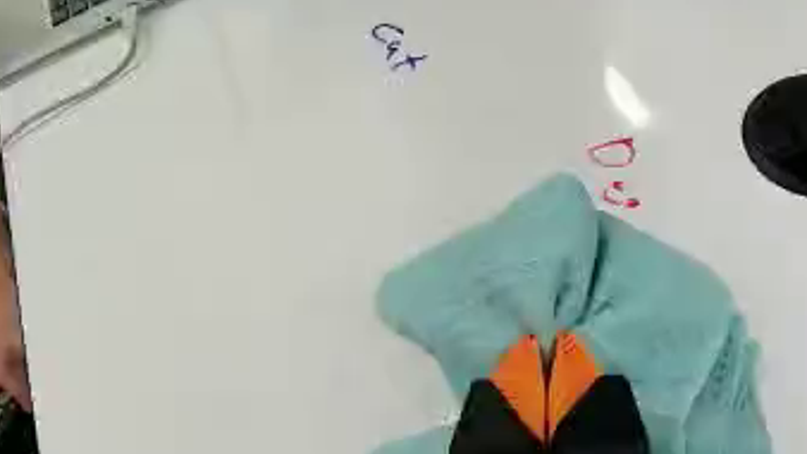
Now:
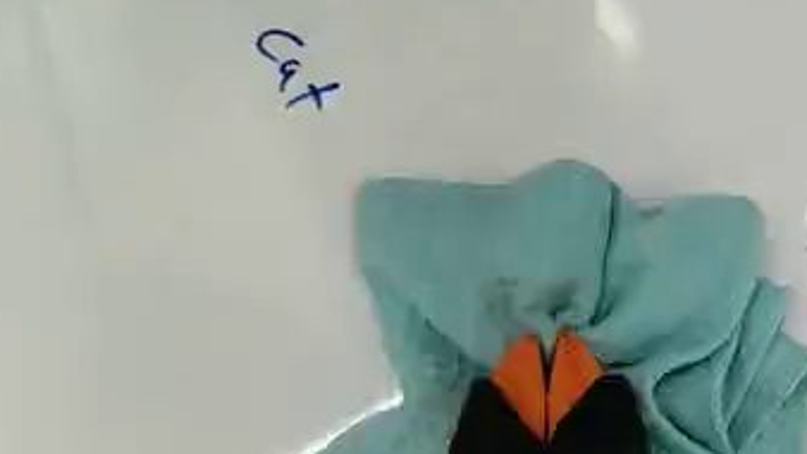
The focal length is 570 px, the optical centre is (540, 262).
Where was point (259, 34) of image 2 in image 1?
[373, 27]
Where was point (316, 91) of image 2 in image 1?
[411, 60]
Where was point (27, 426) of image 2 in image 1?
[205, 261]
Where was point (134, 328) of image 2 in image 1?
[283, 201]
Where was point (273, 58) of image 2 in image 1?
[383, 40]
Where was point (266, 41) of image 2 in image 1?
[378, 31]
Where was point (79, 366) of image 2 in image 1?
[244, 225]
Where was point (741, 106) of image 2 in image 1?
[692, 65]
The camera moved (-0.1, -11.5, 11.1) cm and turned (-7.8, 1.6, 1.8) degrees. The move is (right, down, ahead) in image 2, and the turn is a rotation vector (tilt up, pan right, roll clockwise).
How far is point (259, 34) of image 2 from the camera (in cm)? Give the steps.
Same point in image 1: (373, 27)
Lens distortion: small
Without the rotation = (373, 27) rotated by (7.8, -1.6, -1.8) degrees = (334, -66)
Shift in y = -66 - 34 = -100 px
Pixels from centre = -66 - 262 = -328 px
Depth = (focal length * move down - pixels from centre * move ahead) / shift = (570 * (-11.5) - (-328) * 11.1) / (-100) = (-6555 - (-3640.8)) / (-100) = -2914.2 / (-100) = 29.1 cm
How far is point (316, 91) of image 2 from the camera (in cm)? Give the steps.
Same point in image 1: (411, 60)
Lens distortion: small
Without the rotation = (411, 60) rotated by (7.8, -1.6, -1.8) degrees = (378, -29)
Shift in y = -29 - 91 = -120 px
Pixels from centre = -29 - 262 = -291 px
Depth = (focal length * move down - pixels from centre * move ahead) / shift = (570 * (-11.5) - (-291) * 11.1) / (-120) = (-6555 - (-3230.1)) / (-120) = -3324.9 / (-120) = 27.7 cm
